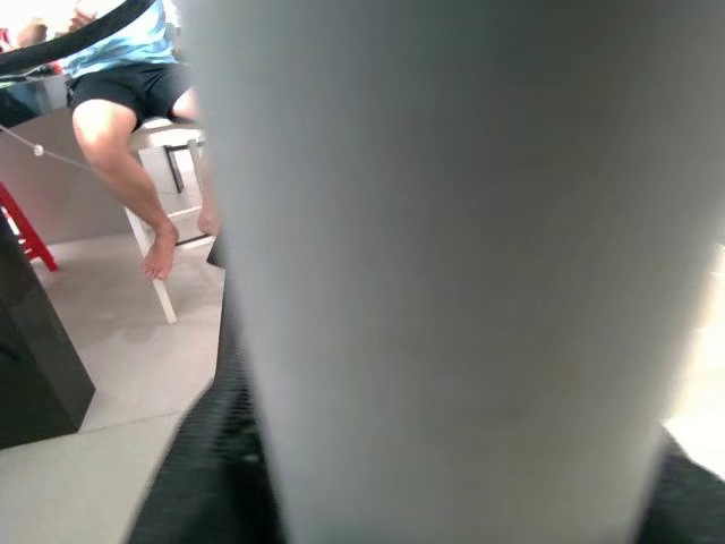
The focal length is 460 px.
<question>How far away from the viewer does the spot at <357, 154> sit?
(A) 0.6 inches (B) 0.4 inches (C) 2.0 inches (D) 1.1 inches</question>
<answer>C</answer>
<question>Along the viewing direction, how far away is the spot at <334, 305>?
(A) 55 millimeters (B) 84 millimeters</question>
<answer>A</answer>
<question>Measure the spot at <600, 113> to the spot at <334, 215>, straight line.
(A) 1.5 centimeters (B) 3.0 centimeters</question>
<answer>B</answer>
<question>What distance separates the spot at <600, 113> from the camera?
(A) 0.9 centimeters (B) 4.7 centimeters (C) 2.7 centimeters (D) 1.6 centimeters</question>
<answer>B</answer>
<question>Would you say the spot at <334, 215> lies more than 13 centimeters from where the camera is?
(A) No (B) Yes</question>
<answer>A</answer>
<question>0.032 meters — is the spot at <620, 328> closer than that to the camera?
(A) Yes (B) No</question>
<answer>B</answer>
